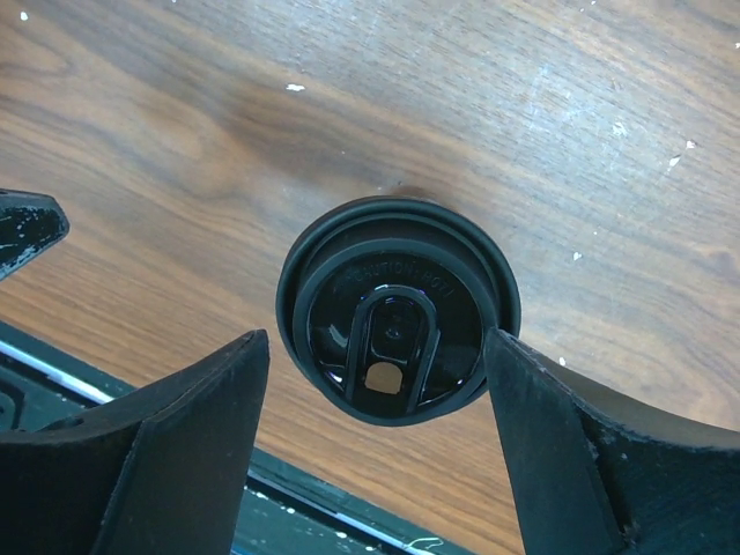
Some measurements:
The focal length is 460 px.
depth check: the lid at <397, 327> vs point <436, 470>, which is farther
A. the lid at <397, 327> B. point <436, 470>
B.

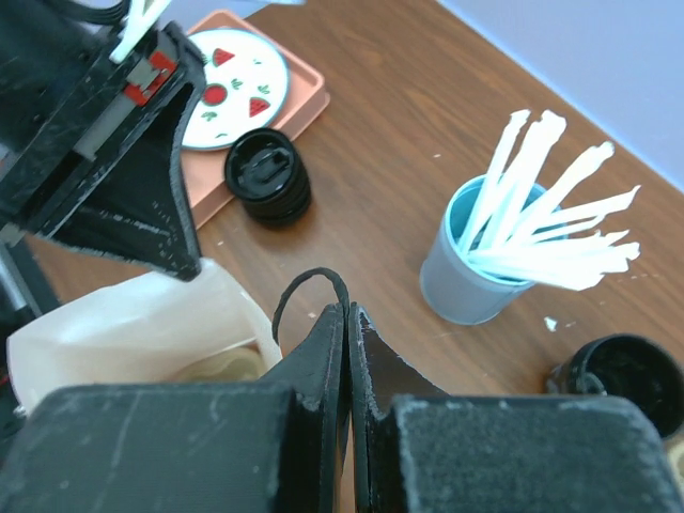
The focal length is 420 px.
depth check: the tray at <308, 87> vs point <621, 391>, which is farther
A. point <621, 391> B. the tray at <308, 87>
B.

